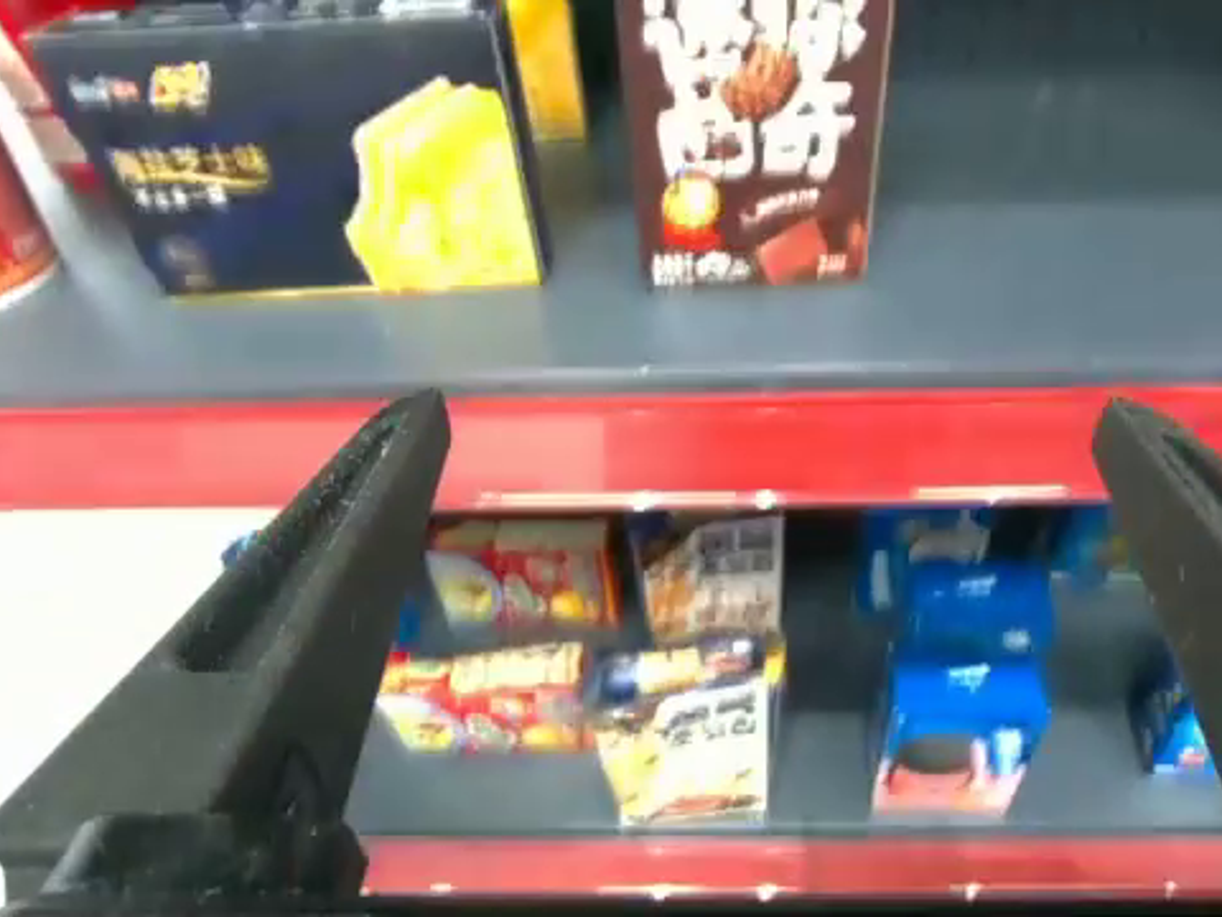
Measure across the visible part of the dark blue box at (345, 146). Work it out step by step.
Physical size ≈ 15.4 cm
Edges: (88, 149), (531, 144)
Apparent size = √((531 - 88)² + (149 - 144)²) = 443 px
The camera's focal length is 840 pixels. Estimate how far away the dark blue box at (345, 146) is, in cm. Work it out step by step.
Depth = focal length × physical size / apparent size = 840 × 15.4 / 443 = 29.2 cm
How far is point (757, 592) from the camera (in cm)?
61.0
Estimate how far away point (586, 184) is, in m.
0.384
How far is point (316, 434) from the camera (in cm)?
29.6
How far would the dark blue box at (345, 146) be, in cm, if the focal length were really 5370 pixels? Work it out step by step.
Depth = focal length × physical size / apparent size = 5370 × 15.4 / 443 = 186.7 cm
